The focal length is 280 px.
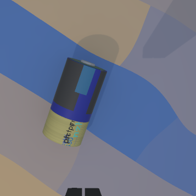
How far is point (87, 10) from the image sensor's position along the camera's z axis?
0.591 ft

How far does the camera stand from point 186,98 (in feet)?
0.643

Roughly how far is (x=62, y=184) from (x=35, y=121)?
50 millimetres

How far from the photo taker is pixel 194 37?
188 mm

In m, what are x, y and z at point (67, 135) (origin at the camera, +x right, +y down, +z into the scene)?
(-0.018, 0.023, 0.169)

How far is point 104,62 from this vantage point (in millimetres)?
187

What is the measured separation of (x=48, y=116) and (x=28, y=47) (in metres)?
0.047

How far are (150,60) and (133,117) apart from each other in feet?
0.133

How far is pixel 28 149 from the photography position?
19.5cm

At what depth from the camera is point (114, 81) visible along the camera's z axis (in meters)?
0.190

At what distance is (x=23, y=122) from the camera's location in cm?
19.1

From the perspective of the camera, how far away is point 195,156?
205mm

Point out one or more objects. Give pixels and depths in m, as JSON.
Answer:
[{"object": "battery", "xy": [73, 102], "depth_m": 0.165}]

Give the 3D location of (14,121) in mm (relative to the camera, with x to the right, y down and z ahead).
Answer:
(-57, 16, 191)

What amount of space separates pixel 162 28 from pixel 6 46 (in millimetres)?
102
